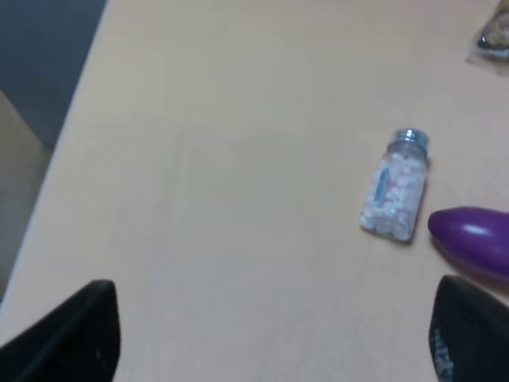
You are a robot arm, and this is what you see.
Distance the end effector must still advance to draw even with the pill bottle at <396, 185>?
a: 0.254 meters b: 0.544 meters c: 1.166 meters d: 0.119 meters
Answer: a
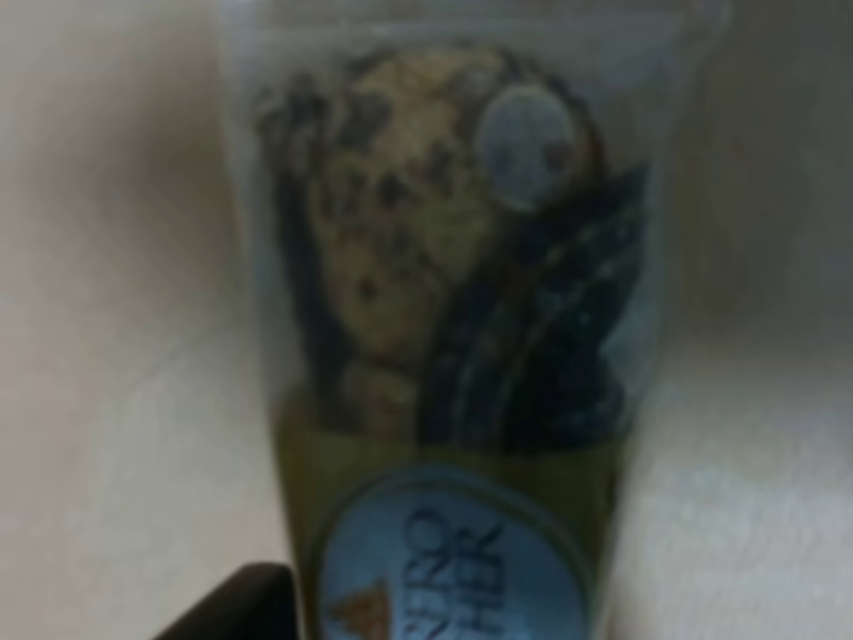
Distance the end effector must still advance to draw even with the packet at <450, 134>?
Answer: 0.009 meters
